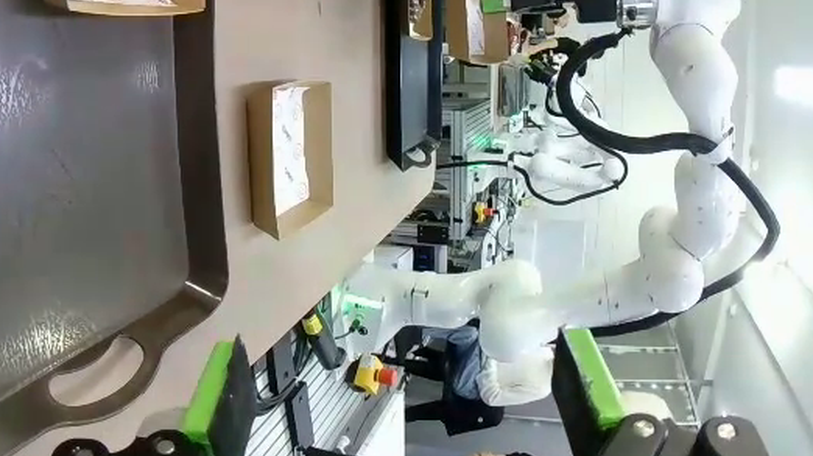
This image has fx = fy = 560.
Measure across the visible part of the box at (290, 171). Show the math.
Actual size ~ 15.5 cm
Endpoints: (288, 83), (292, 234)
Size in the image = sqrt((292 - 288)**2 + (234 - 83)**2) = 151 px
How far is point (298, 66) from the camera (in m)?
0.598
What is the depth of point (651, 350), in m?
4.837
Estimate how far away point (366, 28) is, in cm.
78.6
